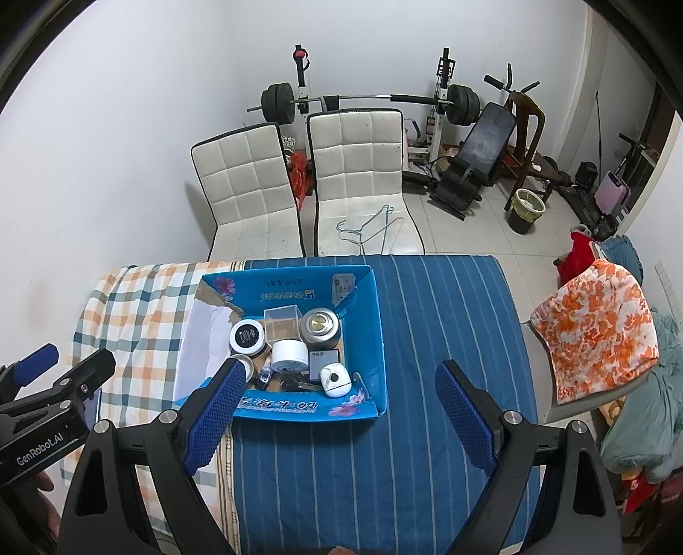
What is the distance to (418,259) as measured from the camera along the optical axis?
0.587 metres

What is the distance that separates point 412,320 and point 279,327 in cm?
25.8

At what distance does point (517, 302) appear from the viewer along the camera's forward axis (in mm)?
1306

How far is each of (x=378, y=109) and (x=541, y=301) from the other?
1.432 metres

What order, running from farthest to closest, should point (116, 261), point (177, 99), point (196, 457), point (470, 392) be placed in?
1. point (177, 99)
2. point (116, 261)
3. point (470, 392)
4. point (196, 457)

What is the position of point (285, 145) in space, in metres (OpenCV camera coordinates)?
(-0.384, -1.036, 1.655)

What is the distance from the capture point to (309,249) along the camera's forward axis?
1168mm

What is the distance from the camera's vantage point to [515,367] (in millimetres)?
437

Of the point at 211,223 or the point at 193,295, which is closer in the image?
the point at 193,295

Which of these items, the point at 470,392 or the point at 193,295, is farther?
the point at 193,295

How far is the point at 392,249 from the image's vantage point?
992 millimetres

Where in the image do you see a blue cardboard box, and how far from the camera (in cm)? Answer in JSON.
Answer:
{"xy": [299, 409], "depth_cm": 37.3}

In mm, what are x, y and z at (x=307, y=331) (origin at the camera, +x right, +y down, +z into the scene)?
(-55, 73, 453)

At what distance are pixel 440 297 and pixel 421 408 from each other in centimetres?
23.8

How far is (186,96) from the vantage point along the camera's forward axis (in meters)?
0.875

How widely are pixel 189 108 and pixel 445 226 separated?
1.700 metres

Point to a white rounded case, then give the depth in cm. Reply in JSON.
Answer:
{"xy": [336, 379], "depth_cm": 41.0}

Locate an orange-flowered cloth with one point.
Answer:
[598, 329]

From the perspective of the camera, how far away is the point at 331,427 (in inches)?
16.32

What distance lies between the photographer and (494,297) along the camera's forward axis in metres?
0.525
